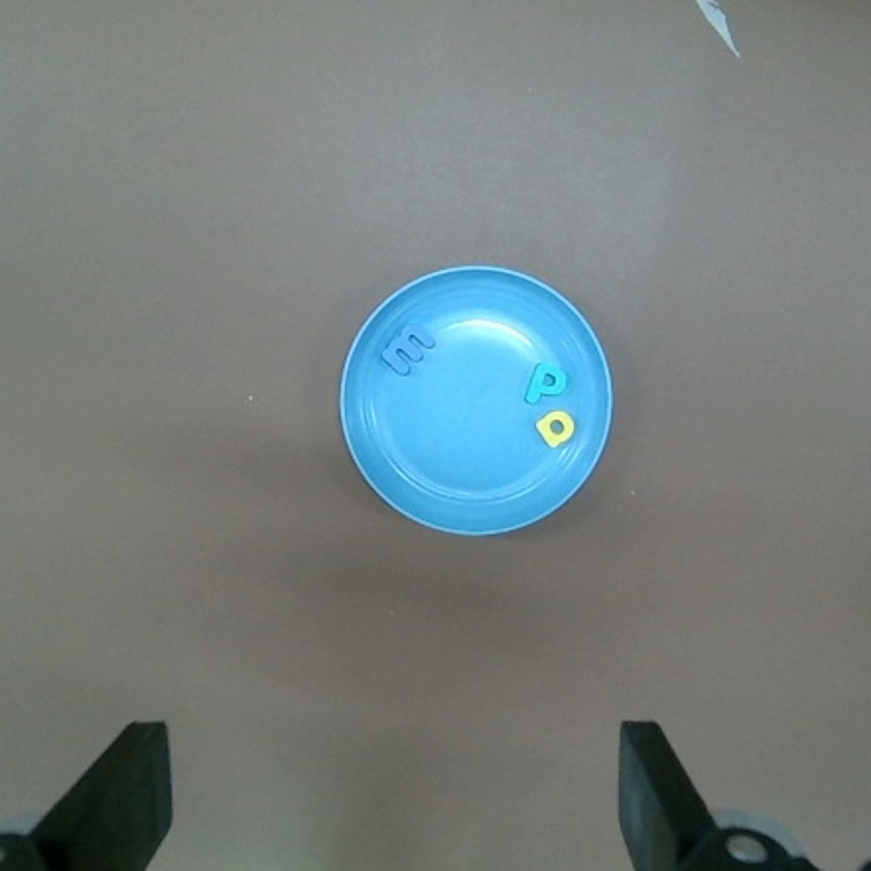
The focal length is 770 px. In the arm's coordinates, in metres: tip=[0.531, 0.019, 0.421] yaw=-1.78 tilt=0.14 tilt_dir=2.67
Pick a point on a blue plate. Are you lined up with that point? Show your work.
Blue plate: at (475, 402)
Spot straight below the gripper: (451, 410)
Gap right in the image ≈ 0.018 m
Gap up in the image ≈ 0.005 m
Image right, in the arm's axes = (cos(yaw), sin(yaw)) = (cos(-1.78), sin(-1.78)) = (-0.208, -0.978)
Image up, in the arm's axes = (-sin(yaw), cos(yaw)) = (0.978, -0.208)
Move = gap right × image right + gap up × image up = 0.018 × (-0.208, -0.978) + 0.005 × (0.978, -0.208) = (0.001, -0.019) m
Goal = tip + move = (0.531, 0.019) + (0.001, -0.019) = (0.532, 0.000) m
Distance to move = √(0.001² + (-0.019)²) = 0.019 m
Lined up (within 0.02 m)? 0.019 < 0.02, so yes
